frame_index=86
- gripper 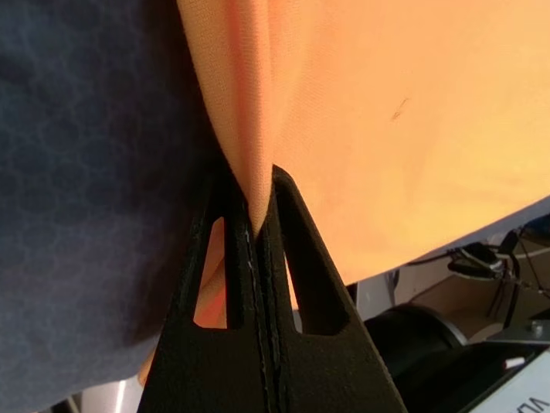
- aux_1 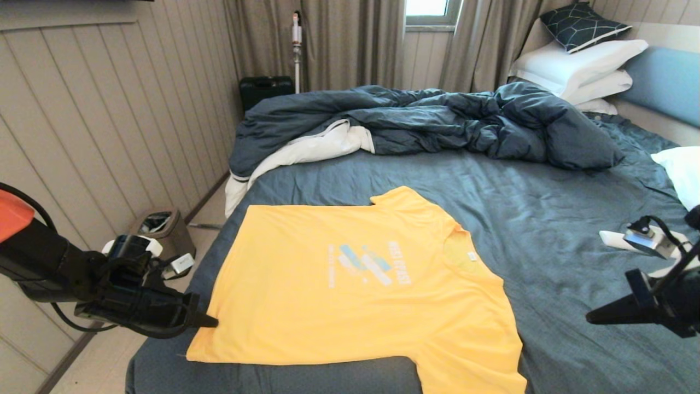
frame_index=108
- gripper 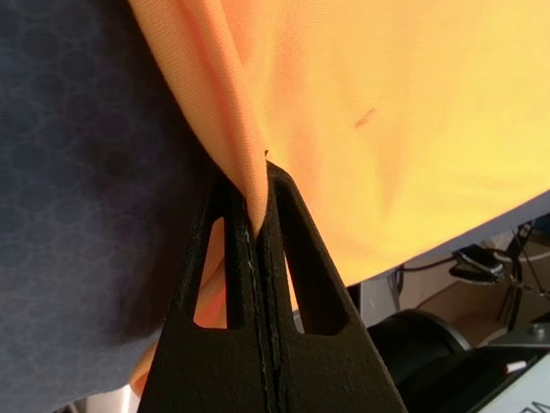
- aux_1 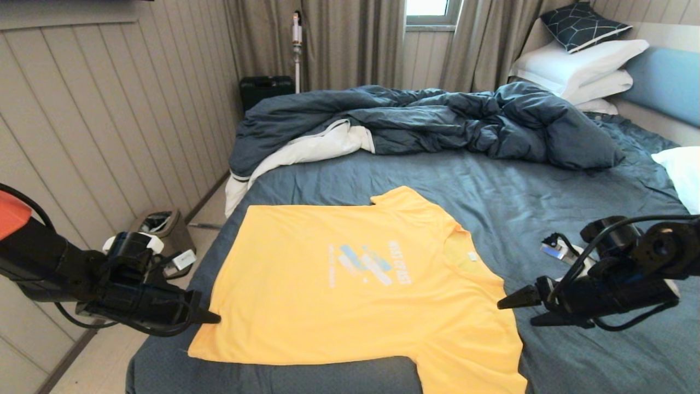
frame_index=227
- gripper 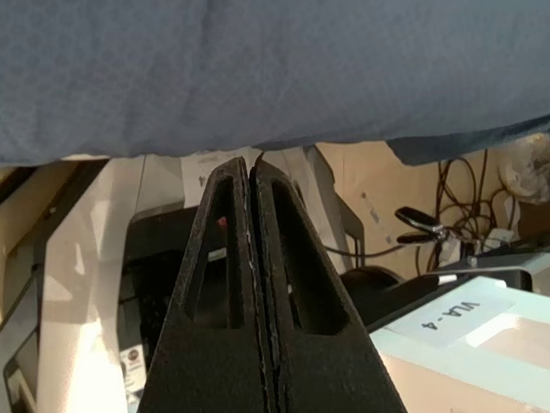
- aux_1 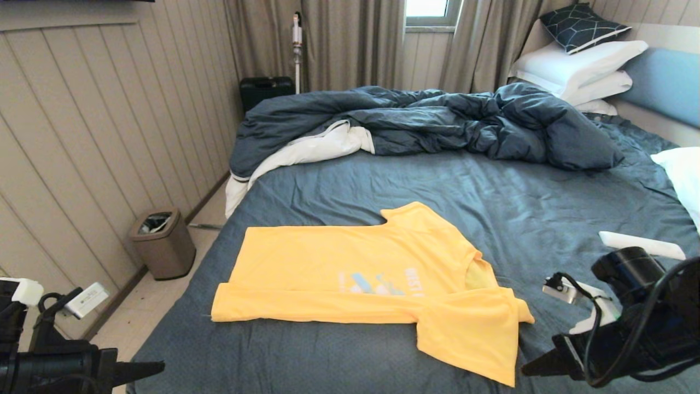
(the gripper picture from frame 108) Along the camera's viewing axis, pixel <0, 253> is 100 millimeters out.
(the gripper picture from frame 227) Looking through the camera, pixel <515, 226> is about 1560 millimeters away.
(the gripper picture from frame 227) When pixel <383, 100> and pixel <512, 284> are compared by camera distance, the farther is pixel <512, 284>.
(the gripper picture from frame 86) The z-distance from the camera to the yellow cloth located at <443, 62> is 156 millimeters.
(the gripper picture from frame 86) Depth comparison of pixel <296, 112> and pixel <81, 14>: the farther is pixel <296, 112>.
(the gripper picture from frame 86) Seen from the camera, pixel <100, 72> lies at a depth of 88 millimeters.
